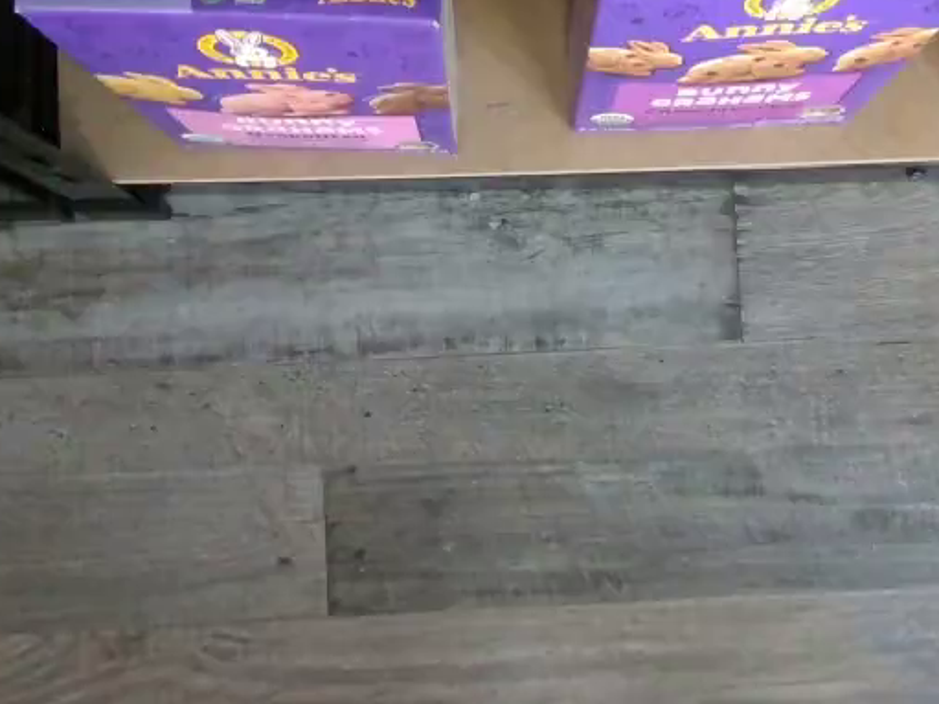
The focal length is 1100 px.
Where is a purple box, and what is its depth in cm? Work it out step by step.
Position in the image: (258, 35)
Edges: (52, 38), (451, 38)
Span in the image = 451 − 52 = 399 px
Actual span ≈ 13.7 cm
Distance from the camera = focal length × actual span / span in the image = 1100 × 13.7 / 399 = 37.8 cm
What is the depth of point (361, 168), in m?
0.56
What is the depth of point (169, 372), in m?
0.63
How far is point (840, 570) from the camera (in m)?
0.62
